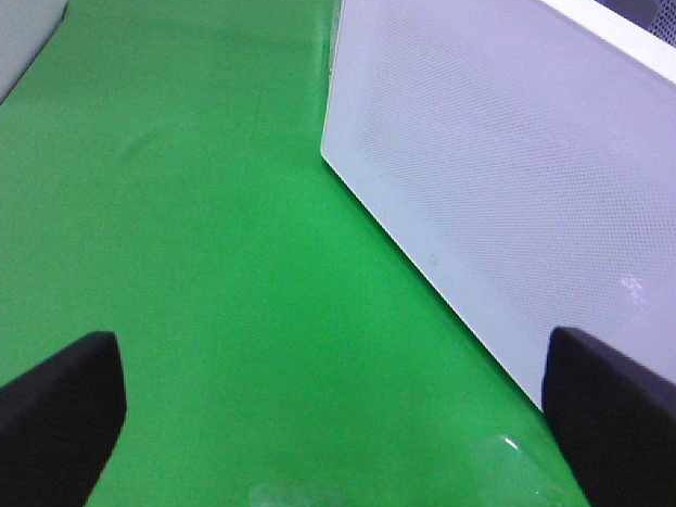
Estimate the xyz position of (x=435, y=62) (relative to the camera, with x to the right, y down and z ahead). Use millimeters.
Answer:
(50, -97, 270)

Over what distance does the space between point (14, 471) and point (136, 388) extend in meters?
0.219

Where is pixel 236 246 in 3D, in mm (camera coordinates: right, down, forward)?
(-67, -4, 350)

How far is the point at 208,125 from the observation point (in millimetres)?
424

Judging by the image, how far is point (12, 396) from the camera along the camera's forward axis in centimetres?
8.9

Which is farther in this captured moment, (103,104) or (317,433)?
(103,104)

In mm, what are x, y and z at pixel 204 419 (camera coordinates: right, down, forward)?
(-69, 85, 281)

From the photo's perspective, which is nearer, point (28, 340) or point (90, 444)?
point (90, 444)

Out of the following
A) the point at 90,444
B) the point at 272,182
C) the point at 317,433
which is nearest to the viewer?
the point at 90,444

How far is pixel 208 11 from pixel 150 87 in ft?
0.456

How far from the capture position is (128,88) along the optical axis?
445mm

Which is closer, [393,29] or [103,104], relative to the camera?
[393,29]

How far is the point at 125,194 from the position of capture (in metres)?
0.371

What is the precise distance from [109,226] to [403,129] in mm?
201

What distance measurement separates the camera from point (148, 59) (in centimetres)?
47.4

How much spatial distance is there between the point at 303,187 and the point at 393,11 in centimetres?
14.5

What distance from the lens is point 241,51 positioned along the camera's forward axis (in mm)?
493

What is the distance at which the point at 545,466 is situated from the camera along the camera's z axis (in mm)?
279

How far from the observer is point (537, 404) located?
0.982 ft

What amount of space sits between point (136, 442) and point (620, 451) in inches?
9.39

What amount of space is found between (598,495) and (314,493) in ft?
0.607

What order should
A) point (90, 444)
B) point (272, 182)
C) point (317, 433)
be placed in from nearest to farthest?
point (90, 444) → point (317, 433) → point (272, 182)

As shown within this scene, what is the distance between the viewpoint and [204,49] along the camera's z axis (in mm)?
491
